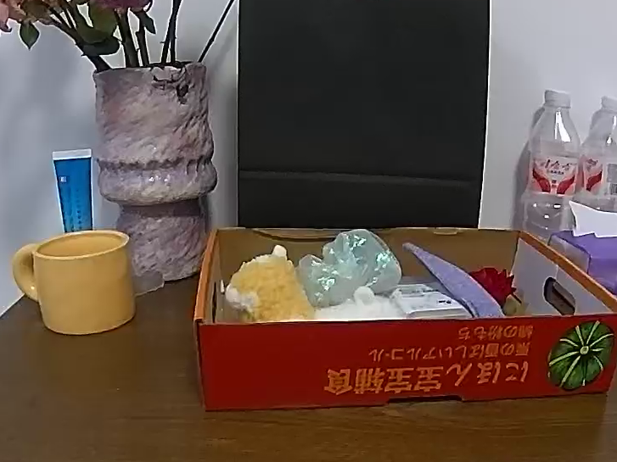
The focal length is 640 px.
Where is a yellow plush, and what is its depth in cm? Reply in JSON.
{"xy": [264, 291], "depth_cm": 45.4}
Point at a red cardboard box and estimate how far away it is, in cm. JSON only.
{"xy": [561, 348], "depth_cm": 43.6}
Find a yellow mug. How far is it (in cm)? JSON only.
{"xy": [80, 280], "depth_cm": 55.6}
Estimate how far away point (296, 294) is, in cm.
46.0
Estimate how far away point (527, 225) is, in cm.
70.4
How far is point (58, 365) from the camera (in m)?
0.521
